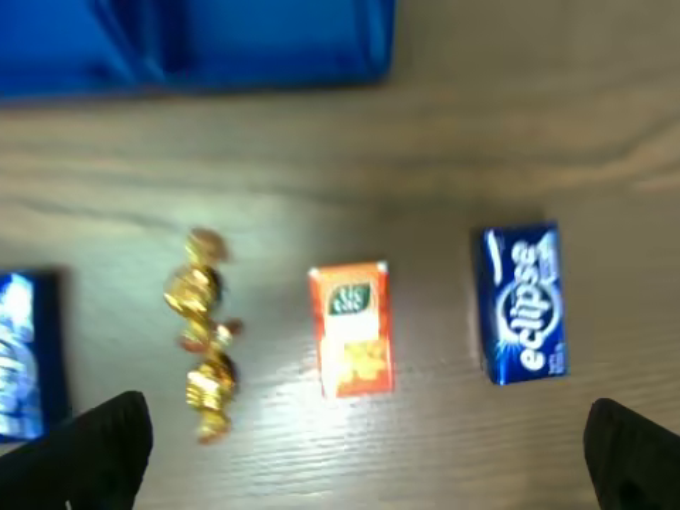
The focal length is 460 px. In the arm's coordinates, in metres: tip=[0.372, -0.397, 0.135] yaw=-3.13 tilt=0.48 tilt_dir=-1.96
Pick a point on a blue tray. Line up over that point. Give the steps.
Blue tray: at (0, 48)
Going straight down, the gripper lands at: (324, 325)
Offset right in the image ≈ -0.142 m
Offset up in the image ≈ 0.123 m
Image right, in the arm's axes = (cos(yaw), sin(yaw)) = (cos(-3.13), sin(-3.13)) = (-1.000, -0.012)
Image up, in the arm's axes = (-sin(yaw), cos(yaw)) = (0.012, -1.000)
Move = offset right × image right + offset up × image up = -0.142 × (-1.000, -0.012) + 0.123 × (0.012, -1.000) = (0.143, -0.121) m
New position = tip + move = (0.372, -0.397) + (0.143, -0.121) = (0.515, -0.518) m
Length of the move = √(0.143² + (-0.121)²) = 0.187 m
Lined up already (within 0.02 m)? 0.187 ≥ 0.02, so no
